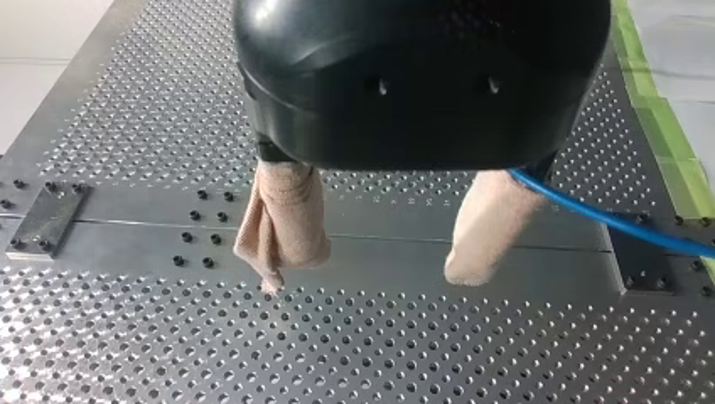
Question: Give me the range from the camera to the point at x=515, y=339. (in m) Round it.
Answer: 0.48 meters

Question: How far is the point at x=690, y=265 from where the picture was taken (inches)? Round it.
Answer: 21 inches

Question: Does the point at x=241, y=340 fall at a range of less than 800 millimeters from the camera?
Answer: yes

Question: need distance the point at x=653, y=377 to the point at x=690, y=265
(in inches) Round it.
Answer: 6 inches

